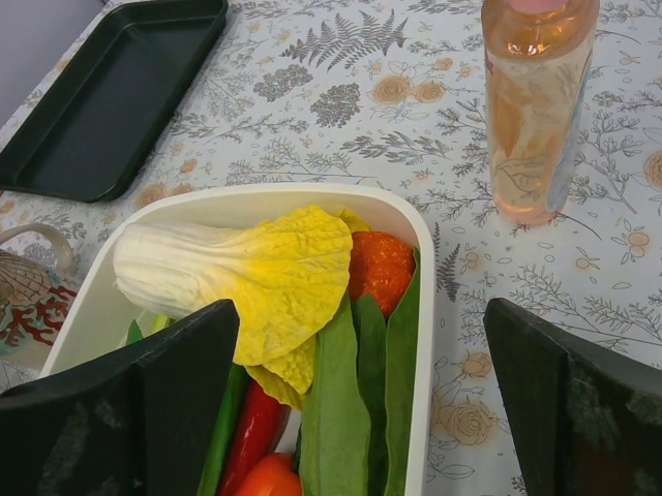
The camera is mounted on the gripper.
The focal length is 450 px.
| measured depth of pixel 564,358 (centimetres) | 8.9 |
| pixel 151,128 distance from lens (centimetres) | 53.6 |
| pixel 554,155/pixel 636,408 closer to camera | pixel 636,408 |
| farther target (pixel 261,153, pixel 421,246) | pixel 261,153 |
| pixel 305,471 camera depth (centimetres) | 27.4 |
